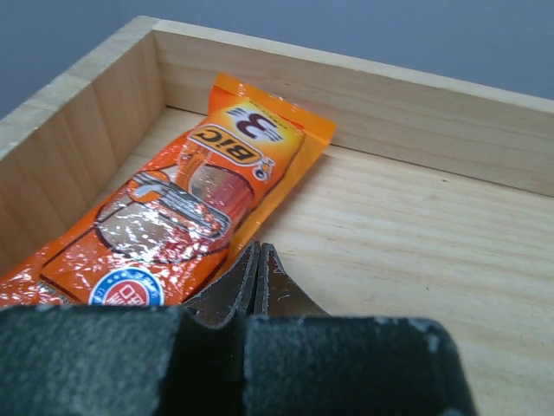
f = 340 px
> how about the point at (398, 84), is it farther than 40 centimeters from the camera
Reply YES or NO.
NO.
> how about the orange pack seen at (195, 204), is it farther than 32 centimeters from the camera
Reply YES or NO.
NO.
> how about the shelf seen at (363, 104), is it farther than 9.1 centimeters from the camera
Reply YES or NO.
YES.
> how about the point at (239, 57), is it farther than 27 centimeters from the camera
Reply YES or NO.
NO.
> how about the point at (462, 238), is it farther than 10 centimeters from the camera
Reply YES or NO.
YES.
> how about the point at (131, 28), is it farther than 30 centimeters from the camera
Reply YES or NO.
NO.
